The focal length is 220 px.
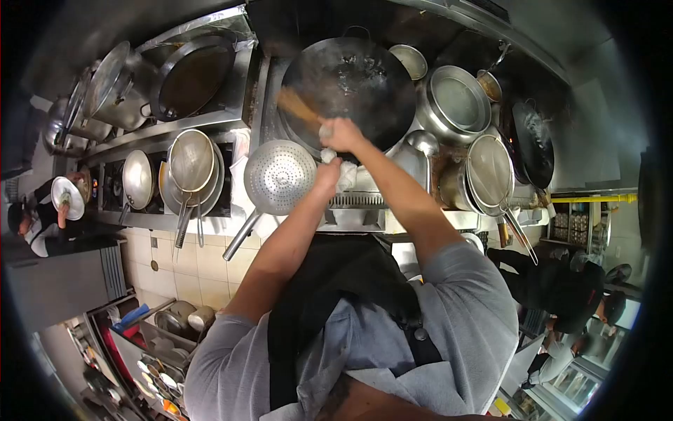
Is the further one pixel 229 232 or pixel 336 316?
pixel 229 232

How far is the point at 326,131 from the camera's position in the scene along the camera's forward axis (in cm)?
57.5

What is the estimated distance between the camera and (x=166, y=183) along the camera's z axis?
2.351 feet

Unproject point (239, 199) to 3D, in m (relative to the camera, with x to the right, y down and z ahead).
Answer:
(-0.333, -0.004, 0.766)

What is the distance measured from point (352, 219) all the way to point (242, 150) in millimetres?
497

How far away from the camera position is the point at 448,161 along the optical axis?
0.800 m

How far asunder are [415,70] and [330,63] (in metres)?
0.350

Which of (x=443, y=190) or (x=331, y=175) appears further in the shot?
(x=443, y=190)

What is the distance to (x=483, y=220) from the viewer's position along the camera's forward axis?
0.778m

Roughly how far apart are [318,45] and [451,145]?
66.3 centimetres

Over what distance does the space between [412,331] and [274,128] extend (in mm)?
837

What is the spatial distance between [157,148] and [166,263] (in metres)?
1.302

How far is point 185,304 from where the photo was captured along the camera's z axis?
1407mm

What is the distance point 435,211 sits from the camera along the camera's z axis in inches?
15.83

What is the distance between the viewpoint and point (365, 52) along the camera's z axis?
64.3cm

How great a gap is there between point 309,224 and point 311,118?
32.9cm

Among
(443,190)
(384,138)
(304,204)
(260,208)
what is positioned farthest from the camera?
(443,190)

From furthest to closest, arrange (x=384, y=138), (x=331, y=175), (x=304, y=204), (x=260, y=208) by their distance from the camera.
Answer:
(x=260, y=208)
(x=384, y=138)
(x=331, y=175)
(x=304, y=204)

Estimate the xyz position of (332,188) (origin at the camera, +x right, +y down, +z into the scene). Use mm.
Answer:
(13, -33, 564)

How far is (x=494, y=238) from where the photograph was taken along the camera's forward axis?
1488mm

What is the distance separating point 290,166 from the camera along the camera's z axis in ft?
2.535

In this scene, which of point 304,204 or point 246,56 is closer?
point 304,204

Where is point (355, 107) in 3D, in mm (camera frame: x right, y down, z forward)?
(100, -340, 725)
